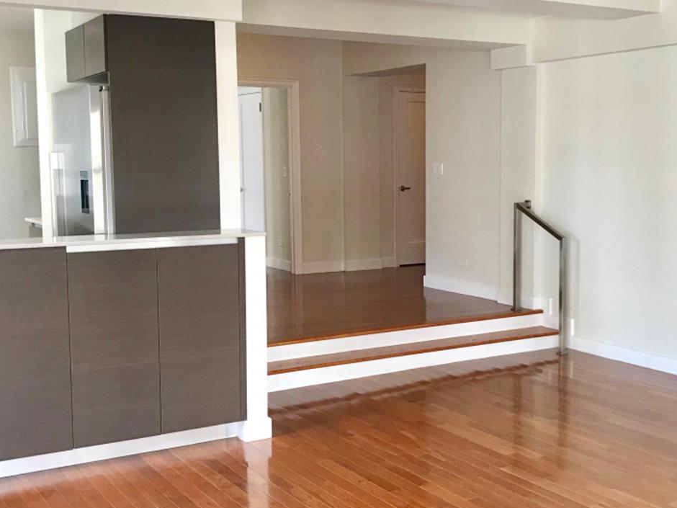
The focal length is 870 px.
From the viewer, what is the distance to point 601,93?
248 inches

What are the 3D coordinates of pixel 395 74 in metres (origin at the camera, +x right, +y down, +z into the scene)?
(0.62, -1.93, 9.36)

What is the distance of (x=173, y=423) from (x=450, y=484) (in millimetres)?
1462

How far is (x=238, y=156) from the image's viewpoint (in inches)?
214

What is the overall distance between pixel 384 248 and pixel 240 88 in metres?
2.35

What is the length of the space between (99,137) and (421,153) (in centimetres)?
508

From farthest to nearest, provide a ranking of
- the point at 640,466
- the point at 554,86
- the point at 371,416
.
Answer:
the point at 554,86
the point at 371,416
the point at 640,466

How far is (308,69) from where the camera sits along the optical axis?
904 centimetres

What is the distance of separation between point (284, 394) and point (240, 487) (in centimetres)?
159

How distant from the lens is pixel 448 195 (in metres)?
7.99

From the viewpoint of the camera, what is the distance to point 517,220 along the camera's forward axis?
272 inches

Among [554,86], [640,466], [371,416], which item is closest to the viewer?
[640,466]

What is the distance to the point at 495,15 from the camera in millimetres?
6653

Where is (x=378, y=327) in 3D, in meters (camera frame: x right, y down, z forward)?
(0.29, 0.53, 6.23)

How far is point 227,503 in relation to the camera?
12.4ft

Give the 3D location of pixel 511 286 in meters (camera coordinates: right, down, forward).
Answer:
(1.46, 0.27, 7.25)

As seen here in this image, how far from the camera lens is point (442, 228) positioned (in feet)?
26.5

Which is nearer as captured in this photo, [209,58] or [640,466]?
[640,466]

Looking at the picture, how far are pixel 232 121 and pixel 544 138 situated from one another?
8.93 ft

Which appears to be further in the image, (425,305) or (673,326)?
(425,305)

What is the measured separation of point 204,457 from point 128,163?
1821 mm

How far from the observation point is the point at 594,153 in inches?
252

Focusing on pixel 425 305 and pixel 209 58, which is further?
pixel 425 305
